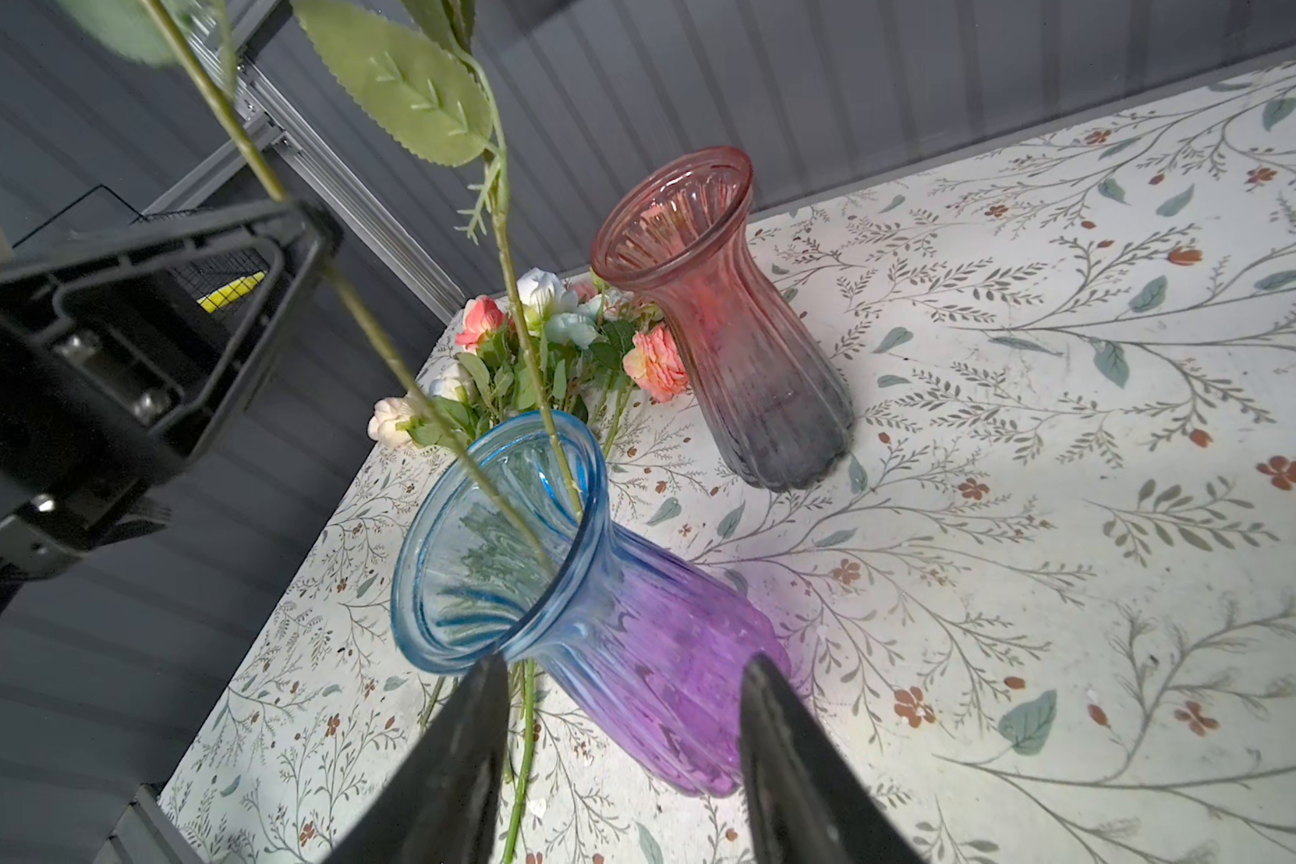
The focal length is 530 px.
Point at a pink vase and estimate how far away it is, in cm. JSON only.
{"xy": [700, 287], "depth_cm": 27.7}
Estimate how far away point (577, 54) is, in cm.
58.5
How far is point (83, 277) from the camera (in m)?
0.139
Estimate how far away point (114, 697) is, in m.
0.597
